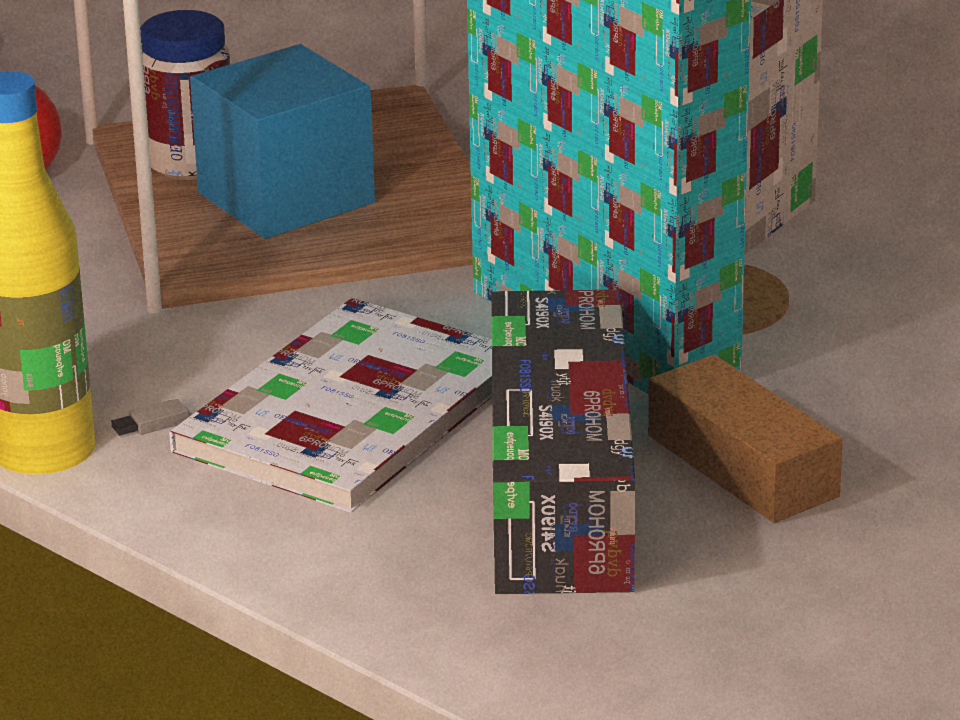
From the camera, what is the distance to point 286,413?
1.843 meters

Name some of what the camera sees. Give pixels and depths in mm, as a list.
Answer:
- box (283, 140): 2013 mm

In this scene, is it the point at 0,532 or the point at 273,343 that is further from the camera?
the point at 0,532

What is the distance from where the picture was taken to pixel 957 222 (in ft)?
6.780

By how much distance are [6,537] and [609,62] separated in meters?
1.329

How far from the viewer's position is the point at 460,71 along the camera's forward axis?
228.2 cm

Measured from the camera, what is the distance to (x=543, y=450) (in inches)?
66.70

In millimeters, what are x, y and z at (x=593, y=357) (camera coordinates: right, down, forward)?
(63, -1, 1779)

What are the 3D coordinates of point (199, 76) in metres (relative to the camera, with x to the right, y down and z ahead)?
(-0.180, -0.182, 2.053)

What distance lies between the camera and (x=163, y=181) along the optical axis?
6.929ft

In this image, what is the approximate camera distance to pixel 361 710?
5.448 feet

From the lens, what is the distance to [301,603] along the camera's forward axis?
170.1 centimetres

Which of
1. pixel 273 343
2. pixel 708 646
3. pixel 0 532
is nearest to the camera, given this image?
pixel 708 646

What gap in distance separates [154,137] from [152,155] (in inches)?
0.58

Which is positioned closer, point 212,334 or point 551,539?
point 551,539

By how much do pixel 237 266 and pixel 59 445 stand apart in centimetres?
23.8

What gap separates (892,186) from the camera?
211.3 cm

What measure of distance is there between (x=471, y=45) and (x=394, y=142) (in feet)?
0.841
